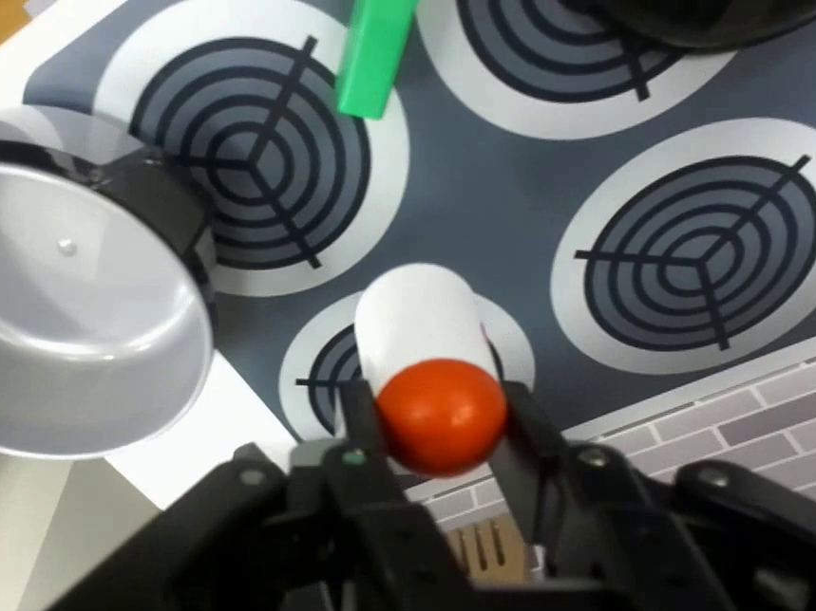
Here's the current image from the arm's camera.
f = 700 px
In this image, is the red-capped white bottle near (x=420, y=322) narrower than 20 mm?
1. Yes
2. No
2
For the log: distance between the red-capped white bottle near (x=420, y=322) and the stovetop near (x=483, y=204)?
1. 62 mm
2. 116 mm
2
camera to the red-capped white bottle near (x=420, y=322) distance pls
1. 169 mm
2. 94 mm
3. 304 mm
1
